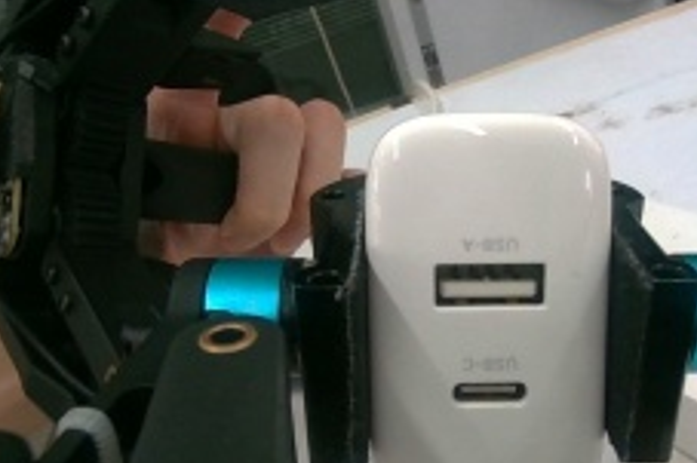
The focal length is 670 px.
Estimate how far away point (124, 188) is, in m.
0.162
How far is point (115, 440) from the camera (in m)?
0.071
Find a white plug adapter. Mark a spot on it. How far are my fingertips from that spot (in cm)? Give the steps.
Where the fingertips would meet: pixel (469, 304), depth ≈ 11.2 cm
White plug adapter: pixel (486, 206), depth ≈ 9.3 cm
Forward = object depth - fingertip depth = 9.3 - 11.2 = -1.9 cm
Right of the fingertips ≈ 0.1 cm
Down from the fingertips ≈ -1.5 cm
Total distance = √(forward² + right² + down²) = √((-1.9)² + 0.1² + (-1.5)²) = 2.4 cm
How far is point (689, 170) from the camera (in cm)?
37.0
